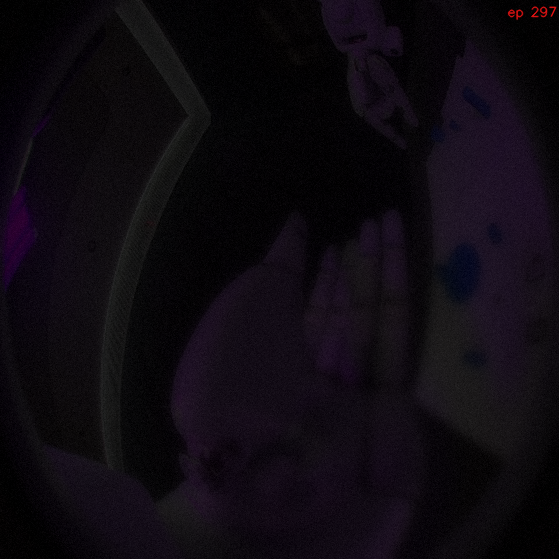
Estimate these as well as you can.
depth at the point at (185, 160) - 110.1cm
